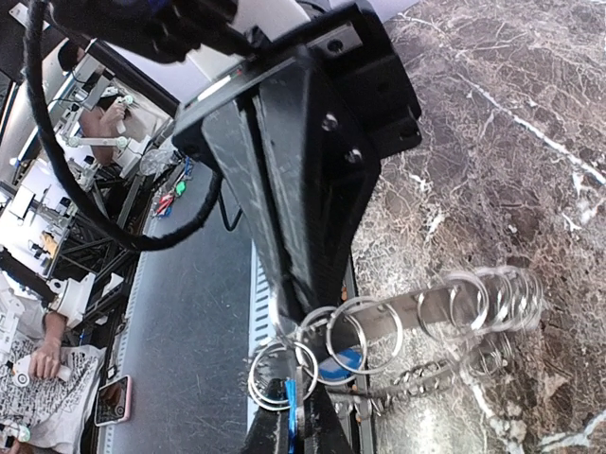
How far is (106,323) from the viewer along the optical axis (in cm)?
66.4

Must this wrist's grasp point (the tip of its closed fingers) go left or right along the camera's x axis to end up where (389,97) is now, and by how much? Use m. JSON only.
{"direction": "right", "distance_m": 0.038}

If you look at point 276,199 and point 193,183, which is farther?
point 193,183

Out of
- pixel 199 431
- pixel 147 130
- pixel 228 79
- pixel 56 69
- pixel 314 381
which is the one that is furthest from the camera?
pixel 147 130

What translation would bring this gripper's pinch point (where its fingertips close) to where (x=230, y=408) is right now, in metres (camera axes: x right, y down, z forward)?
(-0.064, 0.128, 0.192)

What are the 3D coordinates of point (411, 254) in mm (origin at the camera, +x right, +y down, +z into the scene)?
(95, 22, 250)

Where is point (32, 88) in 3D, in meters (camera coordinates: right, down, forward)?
(-0.087, -0.046, 0.077)

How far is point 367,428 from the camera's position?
19.8 centimetres

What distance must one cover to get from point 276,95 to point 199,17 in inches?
1.40

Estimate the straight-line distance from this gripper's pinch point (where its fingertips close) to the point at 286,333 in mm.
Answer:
20

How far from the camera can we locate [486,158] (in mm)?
241

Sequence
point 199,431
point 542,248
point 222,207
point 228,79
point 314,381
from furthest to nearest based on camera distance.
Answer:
point 222,207, point 199,431, point 542,248, point 228,79, point 314,381

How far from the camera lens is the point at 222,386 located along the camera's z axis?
1.013 ft

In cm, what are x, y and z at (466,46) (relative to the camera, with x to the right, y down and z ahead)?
(21.3, -22.4, 31.9)

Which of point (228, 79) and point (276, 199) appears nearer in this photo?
point (276, 199)

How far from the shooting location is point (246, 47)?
10.9 cm

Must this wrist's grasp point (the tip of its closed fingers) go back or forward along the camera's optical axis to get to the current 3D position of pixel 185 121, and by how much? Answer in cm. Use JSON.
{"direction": "forward", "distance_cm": 3.3}

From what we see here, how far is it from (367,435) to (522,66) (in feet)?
1.212

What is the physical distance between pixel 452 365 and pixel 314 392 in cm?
15.0

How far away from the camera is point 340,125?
0.112 meters

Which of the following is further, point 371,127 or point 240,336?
point 240,336

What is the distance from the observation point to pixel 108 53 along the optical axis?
526 mm

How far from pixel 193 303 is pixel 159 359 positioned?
0.340ft

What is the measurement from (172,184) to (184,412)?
1.790ft

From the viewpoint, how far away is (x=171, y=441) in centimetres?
31.3

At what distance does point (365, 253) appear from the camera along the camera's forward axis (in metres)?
0.282

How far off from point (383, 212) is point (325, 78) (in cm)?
20.5
